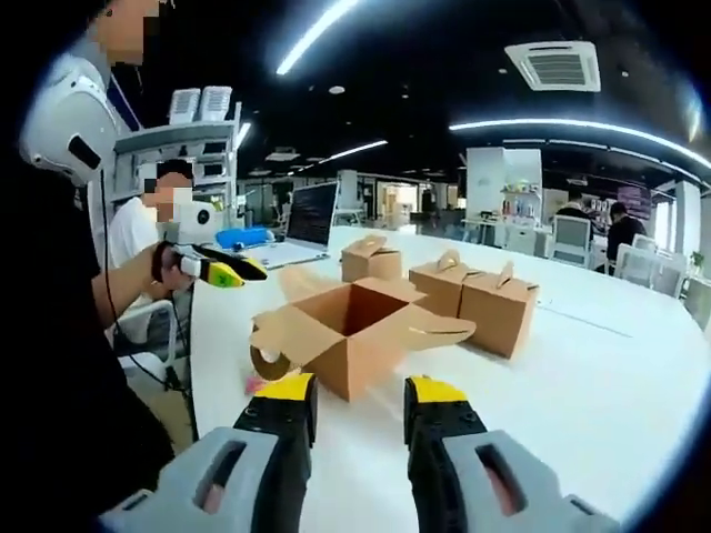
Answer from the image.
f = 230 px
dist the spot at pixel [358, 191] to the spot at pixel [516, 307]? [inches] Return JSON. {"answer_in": 207.6}
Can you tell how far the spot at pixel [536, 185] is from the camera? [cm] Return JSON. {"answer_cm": 288.1}
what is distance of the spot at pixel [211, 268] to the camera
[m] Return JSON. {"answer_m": 0.240}
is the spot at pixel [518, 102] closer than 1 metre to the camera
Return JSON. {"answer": false}
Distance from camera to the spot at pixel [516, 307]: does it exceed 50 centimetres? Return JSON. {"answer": false}
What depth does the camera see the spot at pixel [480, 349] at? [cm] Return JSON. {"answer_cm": 28.3}
